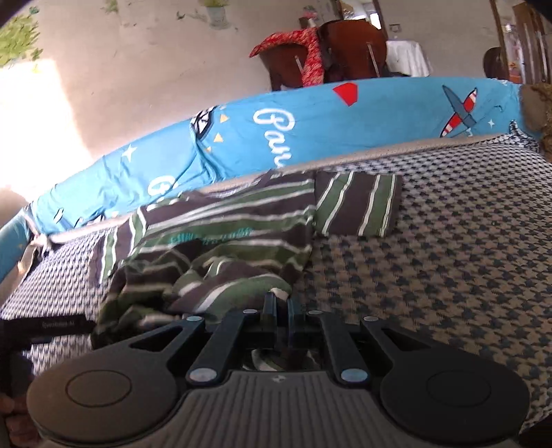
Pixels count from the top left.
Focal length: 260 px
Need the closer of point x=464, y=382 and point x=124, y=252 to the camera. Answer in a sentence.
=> Of point x=464, y=382 and point x=124, y=252, the shallower in depth is point x=464, y=382.
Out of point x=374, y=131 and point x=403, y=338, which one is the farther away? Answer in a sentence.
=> Given point x=374, y=131 and point x=403, y=338, the farther one from the lens is point x=374, y=131.
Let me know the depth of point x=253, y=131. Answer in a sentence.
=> The distance from the camera to point x=253, y=131 is 51.7 centimeters.
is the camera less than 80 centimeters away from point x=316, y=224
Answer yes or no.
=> yes
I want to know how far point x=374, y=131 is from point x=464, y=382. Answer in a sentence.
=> Point x=374, y=131 and point x=464, y=382 sit about 55.8 centimeters from each other.
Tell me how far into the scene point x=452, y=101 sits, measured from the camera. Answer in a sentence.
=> Point x=452, y=101 is at a depth of 46.1 centimeters.
